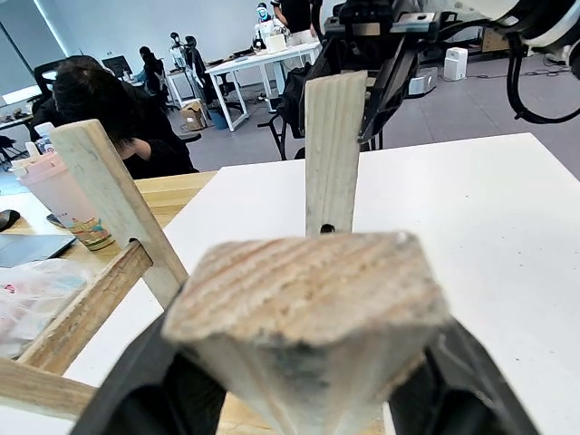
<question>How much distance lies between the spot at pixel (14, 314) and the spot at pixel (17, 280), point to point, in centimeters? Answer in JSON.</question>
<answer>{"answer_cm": 5.5}</answer>
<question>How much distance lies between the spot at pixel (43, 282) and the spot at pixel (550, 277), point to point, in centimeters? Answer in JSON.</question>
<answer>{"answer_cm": 60.0}</answer>
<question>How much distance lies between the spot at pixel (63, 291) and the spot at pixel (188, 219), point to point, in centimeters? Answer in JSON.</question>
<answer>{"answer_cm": 18.4}</answer>
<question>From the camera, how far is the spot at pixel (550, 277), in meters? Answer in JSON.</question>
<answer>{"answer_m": 0.271}</answer>
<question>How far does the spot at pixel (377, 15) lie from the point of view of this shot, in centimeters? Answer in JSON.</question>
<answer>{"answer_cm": 19.5}</answer>
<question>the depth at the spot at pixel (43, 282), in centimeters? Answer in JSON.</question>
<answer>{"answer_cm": 36.6}</answer>
